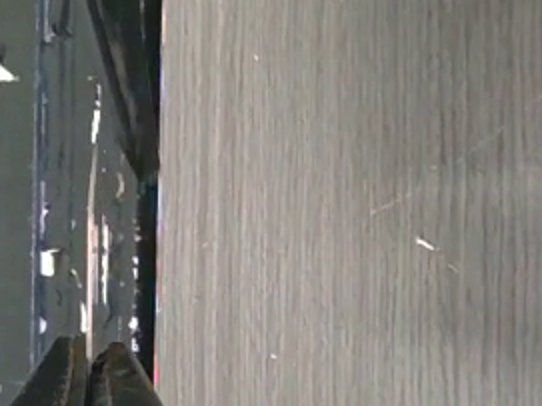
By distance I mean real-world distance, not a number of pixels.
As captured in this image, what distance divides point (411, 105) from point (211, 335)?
11.7 cm

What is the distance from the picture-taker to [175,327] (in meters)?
0.36

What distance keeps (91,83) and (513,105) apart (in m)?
0.18

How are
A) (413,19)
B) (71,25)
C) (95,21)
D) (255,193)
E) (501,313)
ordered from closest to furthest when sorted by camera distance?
1. (95,21)
2. (501,313)
3. (413,19)
4. (255,193)
5. (71,25)

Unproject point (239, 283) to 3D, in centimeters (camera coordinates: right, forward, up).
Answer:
(-1.4, 34.3, -3.1)

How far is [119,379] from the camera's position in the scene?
0.12 meters

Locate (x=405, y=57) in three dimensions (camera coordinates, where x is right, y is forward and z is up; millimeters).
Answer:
(44, 314, 50)

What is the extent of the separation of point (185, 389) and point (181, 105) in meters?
0.12

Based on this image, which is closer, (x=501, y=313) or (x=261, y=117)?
(x=501, y=313)

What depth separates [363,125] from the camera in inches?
12.61

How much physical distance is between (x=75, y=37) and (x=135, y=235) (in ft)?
0.33

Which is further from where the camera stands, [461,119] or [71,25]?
[71,25]

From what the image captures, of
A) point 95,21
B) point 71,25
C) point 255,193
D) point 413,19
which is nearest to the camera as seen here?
point 95,21

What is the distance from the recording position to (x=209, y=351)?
34.8cm

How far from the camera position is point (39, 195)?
39.9 cm

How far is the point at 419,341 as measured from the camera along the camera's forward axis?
0.998 ft

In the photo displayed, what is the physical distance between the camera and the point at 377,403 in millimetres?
310

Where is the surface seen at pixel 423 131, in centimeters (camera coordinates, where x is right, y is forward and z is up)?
(4.9, 30.9, 2.4)

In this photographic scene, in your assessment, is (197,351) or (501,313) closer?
(501,313)

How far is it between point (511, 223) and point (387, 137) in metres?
0.05

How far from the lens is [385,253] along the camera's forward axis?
0.31 meters

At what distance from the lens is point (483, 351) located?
29.3cm
